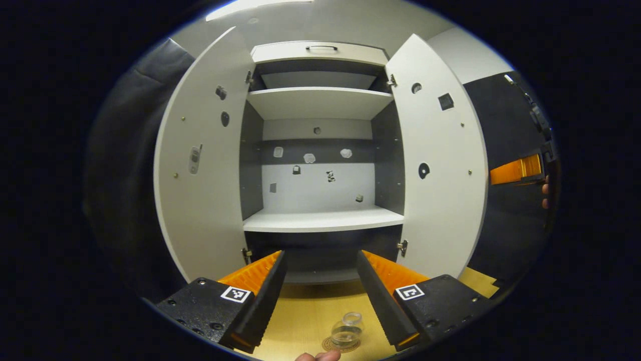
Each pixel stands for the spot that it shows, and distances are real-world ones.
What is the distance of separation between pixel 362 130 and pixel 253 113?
46.8cm

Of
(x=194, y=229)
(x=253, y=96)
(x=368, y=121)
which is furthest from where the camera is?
(x=368, y=121)

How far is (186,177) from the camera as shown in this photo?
0.181 meters

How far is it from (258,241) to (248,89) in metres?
0.587

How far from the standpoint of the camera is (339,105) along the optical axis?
52.3 cm

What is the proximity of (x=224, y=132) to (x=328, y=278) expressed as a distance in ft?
1.721

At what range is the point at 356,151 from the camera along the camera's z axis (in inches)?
26.39

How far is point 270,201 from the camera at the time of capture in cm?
65.7

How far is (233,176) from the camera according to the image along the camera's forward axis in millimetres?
356

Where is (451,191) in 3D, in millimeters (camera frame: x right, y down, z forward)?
(257, 19, 233)

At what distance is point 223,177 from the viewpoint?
0.998 feet

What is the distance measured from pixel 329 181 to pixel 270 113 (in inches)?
15.98

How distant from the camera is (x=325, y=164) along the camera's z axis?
664mm

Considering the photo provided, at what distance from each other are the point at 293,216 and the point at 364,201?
1.095ft

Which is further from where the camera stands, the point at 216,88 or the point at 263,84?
the point at 263,84

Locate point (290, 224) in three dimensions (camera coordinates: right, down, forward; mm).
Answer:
(-83, 133, 431)

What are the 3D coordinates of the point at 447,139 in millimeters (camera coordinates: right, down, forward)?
(254, -97, 233)

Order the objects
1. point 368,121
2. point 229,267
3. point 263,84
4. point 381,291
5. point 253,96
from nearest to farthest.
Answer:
point 381,291, point 229,267, point 253,96, point 263,84, point 368,121

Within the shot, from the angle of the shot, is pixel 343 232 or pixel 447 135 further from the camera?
pixel 343 232

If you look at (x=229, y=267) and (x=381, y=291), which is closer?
(x=381, y=291)

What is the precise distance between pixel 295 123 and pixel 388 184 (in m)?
0.473

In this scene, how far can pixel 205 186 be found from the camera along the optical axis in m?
0.234

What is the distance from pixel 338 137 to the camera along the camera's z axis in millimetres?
661
